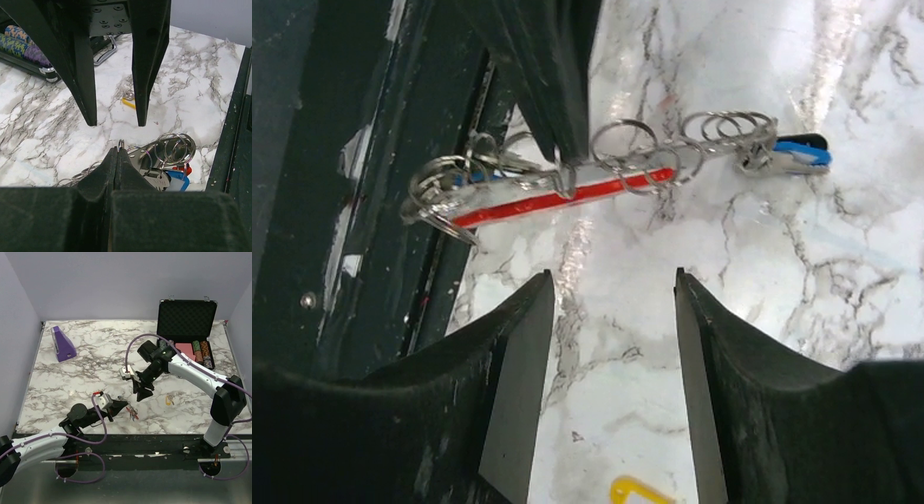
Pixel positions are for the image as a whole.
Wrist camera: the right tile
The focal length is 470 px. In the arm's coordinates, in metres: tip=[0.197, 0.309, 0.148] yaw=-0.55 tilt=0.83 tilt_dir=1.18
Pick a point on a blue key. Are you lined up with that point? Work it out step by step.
Blue key: at (797, 154)
Going straight down, the gripper lands at: (659, 242)
Gap right in the image ≈ 0.078 m
Gap up in the image ≈ 0.050 m
Image right, in the arm's axes = (cos(yaw), sin(yaw)) = (cos(-0.55), sin(-0.55)) = (0.853, -0.523)
Image up, in the arm's axes = (-sin(yaw), cos(yaw)) = (0.523, 0.853)
Move = gap right × image right + gap up × image up = 0.078 × (0.853, -0.523) + 0.050 × (0.523, 0.853) = (0.093, 0.002) m
Goal = tip + move = (0.197, 0.309) + (0.093, 0.002) = (0.290, 0.311) m
Length of the move = √(0.093² + 0.002²) = 0.093 m
Lined up (within 0.02 m)? 0.093 ≥ 0.02, so no
